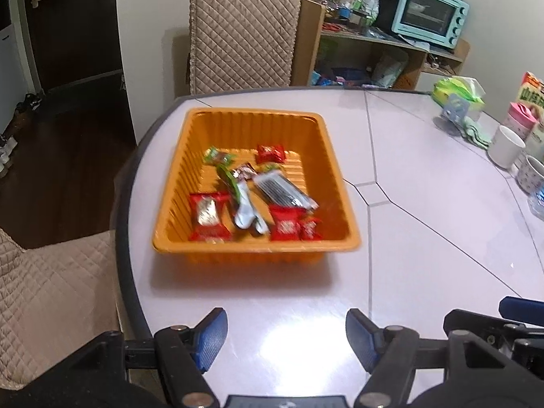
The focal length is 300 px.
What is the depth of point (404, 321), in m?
0.338
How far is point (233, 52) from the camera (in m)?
1.025
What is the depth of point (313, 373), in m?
0.290
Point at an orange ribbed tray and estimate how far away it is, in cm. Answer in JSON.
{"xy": [234, 131], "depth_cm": 45.9}
